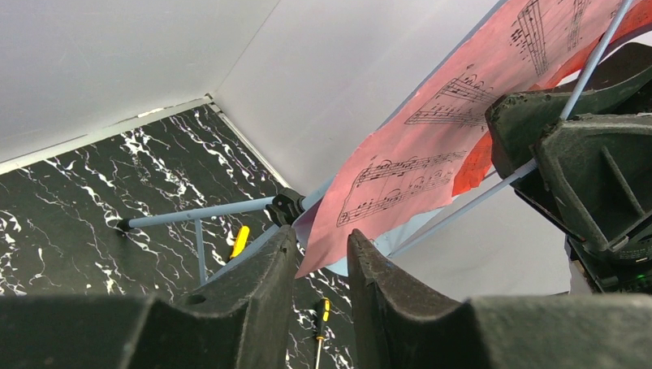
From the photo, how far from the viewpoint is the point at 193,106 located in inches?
32.37

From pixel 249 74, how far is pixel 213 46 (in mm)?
149

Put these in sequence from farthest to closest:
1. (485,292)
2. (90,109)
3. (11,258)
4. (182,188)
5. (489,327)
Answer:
1. (485,292)
2. (182,188)
3. (90,109)
4. (11,258)
5. (489,327)

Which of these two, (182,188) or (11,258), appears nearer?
(11,258)

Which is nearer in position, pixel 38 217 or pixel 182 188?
pixel 38 217

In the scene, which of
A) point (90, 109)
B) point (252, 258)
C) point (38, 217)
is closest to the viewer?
point (252, 258)

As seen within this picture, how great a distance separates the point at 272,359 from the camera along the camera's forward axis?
8.5 centimetres

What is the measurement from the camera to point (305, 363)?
63.6 cm

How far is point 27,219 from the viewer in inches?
18.41

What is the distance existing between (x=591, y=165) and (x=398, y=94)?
2.084ft

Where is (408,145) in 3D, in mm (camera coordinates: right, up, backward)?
(39, 18, -168)

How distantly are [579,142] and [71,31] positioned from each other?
0.530 meters

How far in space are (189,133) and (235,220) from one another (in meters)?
0.221

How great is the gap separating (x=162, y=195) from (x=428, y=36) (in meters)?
0.589

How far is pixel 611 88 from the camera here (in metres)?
0.176

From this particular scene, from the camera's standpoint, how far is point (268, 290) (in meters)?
0.079

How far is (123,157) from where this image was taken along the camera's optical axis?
0.622 m

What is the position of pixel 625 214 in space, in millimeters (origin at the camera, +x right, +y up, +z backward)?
(144, -15, -167)

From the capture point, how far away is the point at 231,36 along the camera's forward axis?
2.430 feet

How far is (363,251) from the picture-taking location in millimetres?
107

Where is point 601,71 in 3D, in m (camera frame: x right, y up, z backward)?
(0.151, 0.062, -0.191)

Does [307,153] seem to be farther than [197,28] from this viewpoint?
Yes

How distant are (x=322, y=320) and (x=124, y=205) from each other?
0.422 metres
